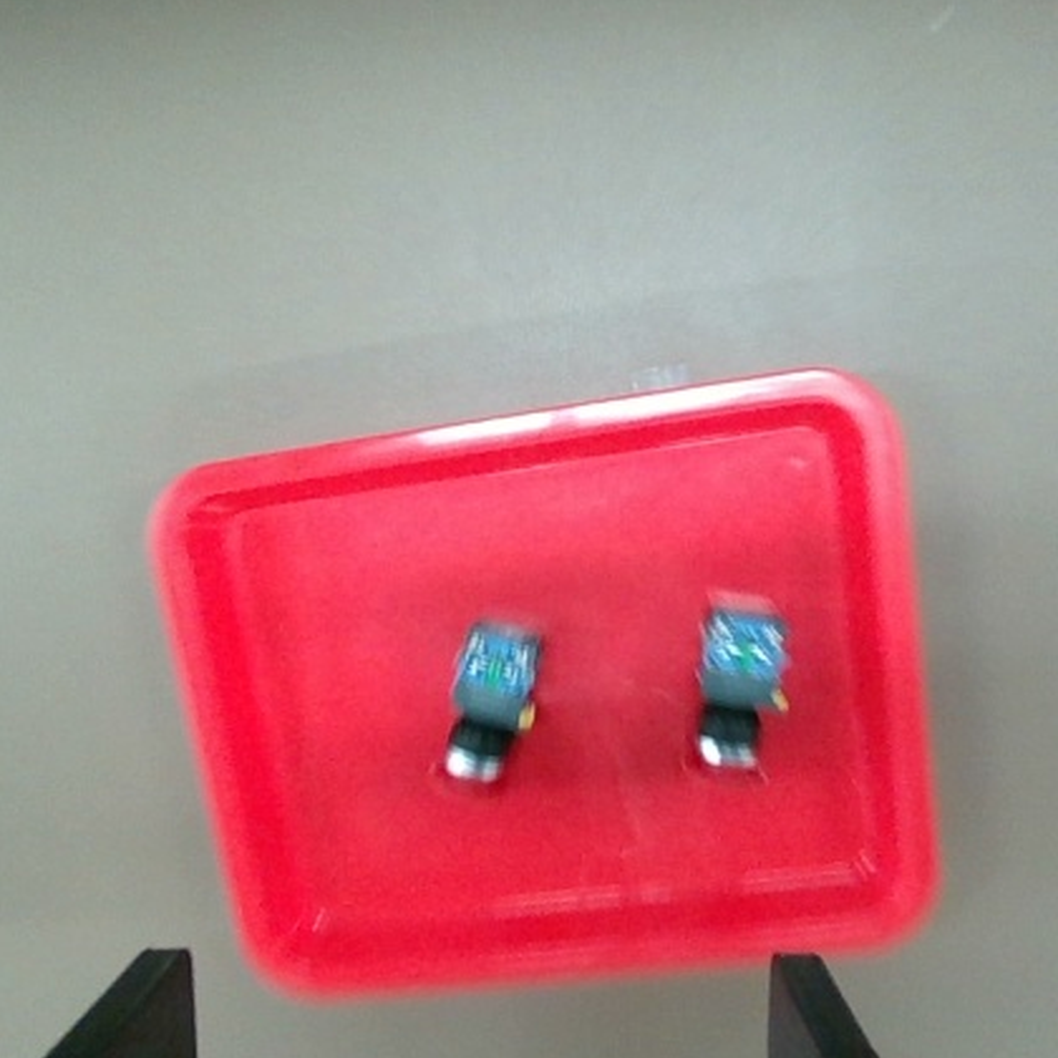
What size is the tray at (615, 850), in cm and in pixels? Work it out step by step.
Real size ≈ 33.0 cm
Opposite edges: (194, 741), (919, 650)
Size in the image = √((919 - 194)² + (741 - 650)²) = 731 px
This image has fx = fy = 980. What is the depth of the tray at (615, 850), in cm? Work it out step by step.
Distance = focal length × real size / size in the image = 980 × 33.0 / 731 = 44.2 cm
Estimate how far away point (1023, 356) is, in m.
0.414
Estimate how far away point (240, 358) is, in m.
0.446
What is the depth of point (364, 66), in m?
0.416
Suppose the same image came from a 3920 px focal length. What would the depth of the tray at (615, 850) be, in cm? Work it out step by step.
Distance = focal length × real size / size in the image = 3920 × 33.0 / 731 = 177.0 cm
